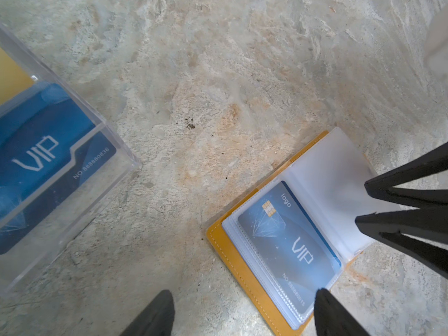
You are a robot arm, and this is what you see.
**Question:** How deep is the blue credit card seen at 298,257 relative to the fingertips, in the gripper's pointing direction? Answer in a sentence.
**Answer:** Along the tool axis, the blue credit card seen at 298,257 sits beyond the tool tip by 2.6in.

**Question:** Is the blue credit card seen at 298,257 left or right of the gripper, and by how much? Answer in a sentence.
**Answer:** To be in line with the blue credit card seen at 298,257, the fingertips should slide 1.9in right.

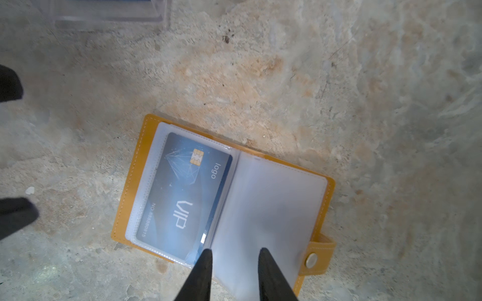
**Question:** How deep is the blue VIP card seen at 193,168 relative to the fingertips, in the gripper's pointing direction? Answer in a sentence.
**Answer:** Along the tool axis, the blue VIP card seen at 193,168 sits beyond the tool tip by 2.2in.

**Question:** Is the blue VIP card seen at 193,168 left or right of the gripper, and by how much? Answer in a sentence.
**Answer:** To be in line with the blue VIP card seen at 193,168, the fingertips should slide 1.2in left.

